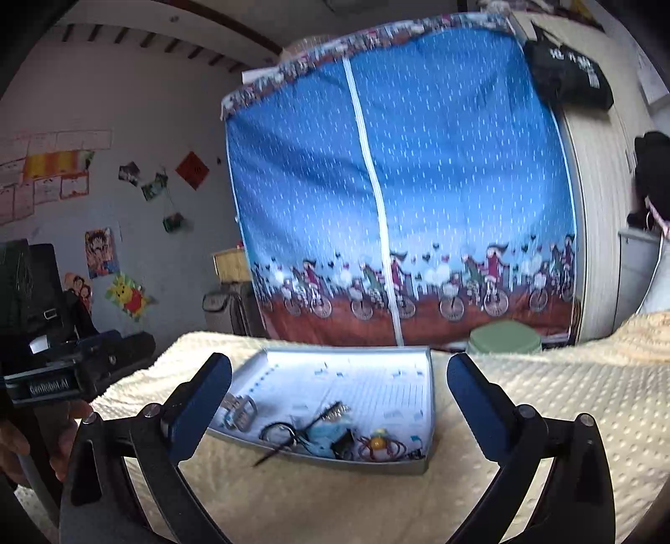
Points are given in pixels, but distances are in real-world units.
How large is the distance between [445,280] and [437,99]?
0.675 m

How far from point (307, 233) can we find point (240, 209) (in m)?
0.456

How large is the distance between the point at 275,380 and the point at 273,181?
0.956 metres

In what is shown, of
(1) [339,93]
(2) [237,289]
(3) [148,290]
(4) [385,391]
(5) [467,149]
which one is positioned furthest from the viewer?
(3) [148,290]

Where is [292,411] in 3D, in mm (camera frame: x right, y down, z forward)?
(-68, 201, 363)

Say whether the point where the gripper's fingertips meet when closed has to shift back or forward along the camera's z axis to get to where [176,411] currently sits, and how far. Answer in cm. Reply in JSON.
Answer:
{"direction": "back", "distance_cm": 6.2}

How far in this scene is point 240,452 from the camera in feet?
0.918

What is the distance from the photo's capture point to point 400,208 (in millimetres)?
883

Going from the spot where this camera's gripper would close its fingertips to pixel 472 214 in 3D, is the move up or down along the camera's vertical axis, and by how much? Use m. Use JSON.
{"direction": "up", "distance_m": 0.266}

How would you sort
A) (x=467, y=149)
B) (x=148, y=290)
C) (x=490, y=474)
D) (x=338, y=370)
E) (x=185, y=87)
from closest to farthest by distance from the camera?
(x=490, y=474)
(x=338, y=370)
(x=467, y=149)
(x=148, y=290)
(x=185, y=87)

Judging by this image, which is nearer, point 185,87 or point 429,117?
point 429,117

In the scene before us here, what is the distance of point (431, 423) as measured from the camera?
26.5 centimetres

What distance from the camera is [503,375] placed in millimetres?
322

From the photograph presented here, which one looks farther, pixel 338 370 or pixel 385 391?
pixel 338 370

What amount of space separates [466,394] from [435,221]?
2.751 ft

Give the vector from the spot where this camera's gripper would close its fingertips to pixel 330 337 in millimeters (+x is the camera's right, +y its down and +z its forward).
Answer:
(-30, 220, 1061)

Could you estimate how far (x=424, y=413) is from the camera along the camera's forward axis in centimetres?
31.2

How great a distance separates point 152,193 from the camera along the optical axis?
1.809 m

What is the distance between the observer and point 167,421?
0.061m

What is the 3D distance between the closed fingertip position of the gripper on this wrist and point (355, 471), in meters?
0.209

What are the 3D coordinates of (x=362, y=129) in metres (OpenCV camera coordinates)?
(0.099, -0.583, 0.856)

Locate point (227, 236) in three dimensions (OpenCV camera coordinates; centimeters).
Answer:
(-121.0, -51.1, 264.8)

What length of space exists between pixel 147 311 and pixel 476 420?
2379mm

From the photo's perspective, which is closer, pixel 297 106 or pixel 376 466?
pixel 376 466

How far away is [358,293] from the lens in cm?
103.7

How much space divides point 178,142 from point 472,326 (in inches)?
115.10

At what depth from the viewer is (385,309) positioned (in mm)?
1009
